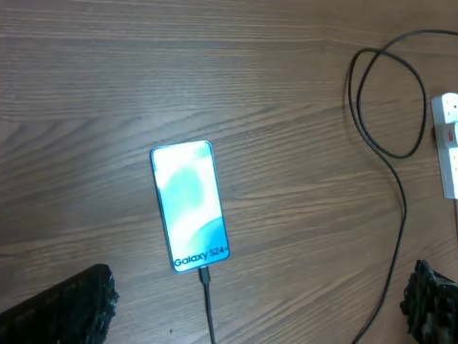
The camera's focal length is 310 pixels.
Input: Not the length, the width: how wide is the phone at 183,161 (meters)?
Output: 0.073 meters
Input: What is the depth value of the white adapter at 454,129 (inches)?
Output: 22.4 inches
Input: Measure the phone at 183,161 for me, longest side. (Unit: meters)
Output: 0.157 meters
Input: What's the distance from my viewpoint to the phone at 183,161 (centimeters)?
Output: 39.0 centimeters
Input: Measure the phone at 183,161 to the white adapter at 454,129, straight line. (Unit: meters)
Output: 0.490 meters
